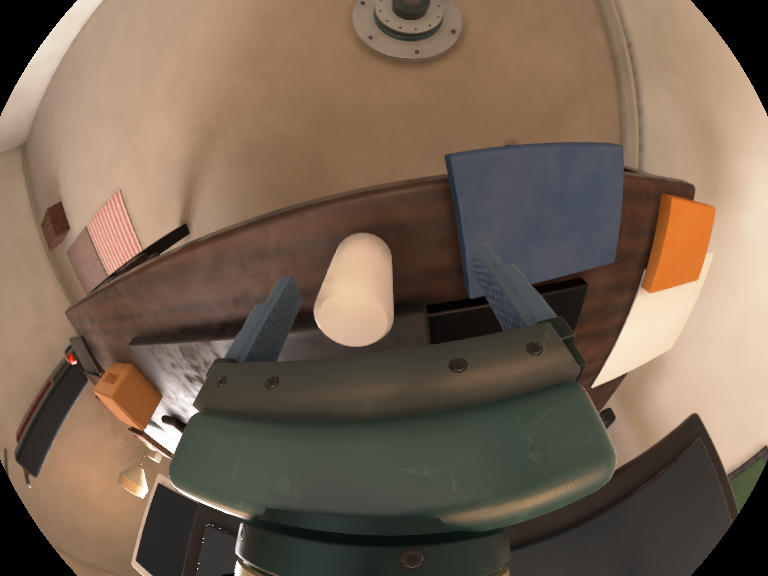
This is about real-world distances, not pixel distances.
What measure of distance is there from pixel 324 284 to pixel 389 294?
0.046 meters

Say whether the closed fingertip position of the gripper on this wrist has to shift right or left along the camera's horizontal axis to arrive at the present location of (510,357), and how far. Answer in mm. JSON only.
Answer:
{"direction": "right", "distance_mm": 33}

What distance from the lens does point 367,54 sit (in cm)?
62.2

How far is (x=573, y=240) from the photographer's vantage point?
205mm

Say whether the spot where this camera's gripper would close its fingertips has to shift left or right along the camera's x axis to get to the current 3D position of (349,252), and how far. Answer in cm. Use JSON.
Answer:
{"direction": "left", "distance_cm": 2.6}

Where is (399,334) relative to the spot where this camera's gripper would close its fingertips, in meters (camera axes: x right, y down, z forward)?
(0.018, 0.058, 0.113)

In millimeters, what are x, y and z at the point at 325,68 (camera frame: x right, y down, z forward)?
(-209, -783, 648)

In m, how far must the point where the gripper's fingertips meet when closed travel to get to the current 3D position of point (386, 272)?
0.041

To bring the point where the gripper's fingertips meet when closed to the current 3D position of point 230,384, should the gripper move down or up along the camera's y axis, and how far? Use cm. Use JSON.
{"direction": "down", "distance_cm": 3.8}

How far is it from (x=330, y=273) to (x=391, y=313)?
0.053 m

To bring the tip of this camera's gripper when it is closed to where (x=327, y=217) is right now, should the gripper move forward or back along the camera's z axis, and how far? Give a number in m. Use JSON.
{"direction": "forward", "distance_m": 0.073}

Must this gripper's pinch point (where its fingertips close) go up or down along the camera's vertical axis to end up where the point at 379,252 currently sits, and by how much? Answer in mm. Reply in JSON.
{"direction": "up", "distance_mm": 21}

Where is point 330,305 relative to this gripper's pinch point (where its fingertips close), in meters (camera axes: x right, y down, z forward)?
(-0.033, 0.020, 0.010)

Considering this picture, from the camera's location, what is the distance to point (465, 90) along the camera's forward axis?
2.255 ft

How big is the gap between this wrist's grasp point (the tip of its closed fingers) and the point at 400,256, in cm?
9.9

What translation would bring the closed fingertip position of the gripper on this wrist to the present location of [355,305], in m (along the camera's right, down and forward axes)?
(-0.017, 0.020, 0.009)

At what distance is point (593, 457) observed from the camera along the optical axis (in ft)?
0.092

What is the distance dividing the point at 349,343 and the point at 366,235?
0.333ft

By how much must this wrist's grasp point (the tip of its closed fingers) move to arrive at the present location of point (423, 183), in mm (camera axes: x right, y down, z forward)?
(37, -85, 59)

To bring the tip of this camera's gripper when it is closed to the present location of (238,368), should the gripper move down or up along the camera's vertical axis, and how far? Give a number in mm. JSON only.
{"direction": "down", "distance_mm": 35}
